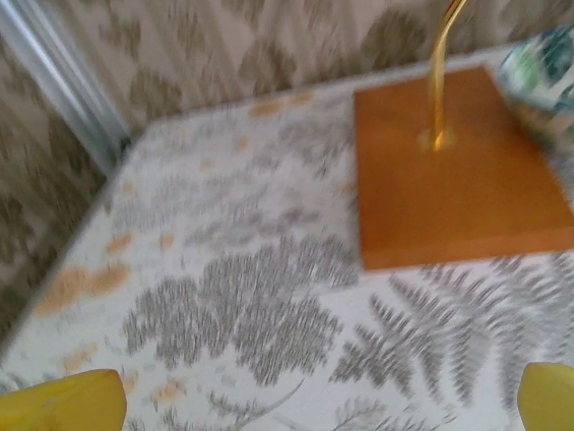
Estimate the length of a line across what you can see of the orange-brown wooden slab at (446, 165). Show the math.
Physical size: about 11.9 cm
Opposite edges: (358, 175), (544, 156)
Apparent size = sqrt((544 - 358)^2 + (175 - 156)^2) = 187 px
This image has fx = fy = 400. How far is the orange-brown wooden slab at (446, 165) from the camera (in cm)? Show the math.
Depth = focal length * physical size / apparent size = 400 * 11.9 / 187 = 25.5 cm
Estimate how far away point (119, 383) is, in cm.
9.4
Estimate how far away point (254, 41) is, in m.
0.425
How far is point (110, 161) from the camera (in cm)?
49.4
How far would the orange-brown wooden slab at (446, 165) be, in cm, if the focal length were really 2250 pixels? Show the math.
Depth = focal length * physical size / apparent size = 2250 * 11.9 / 187 = 143.2 cm
